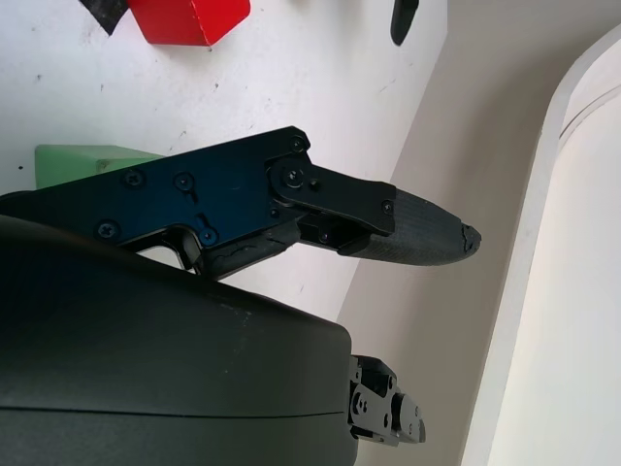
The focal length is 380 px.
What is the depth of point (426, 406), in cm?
66.6
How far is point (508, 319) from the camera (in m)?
0.64
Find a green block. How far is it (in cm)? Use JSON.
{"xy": [59, 164], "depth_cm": 18.2}
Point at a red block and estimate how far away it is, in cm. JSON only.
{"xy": [167, 21], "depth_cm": 21.2}
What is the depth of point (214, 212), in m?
0.08
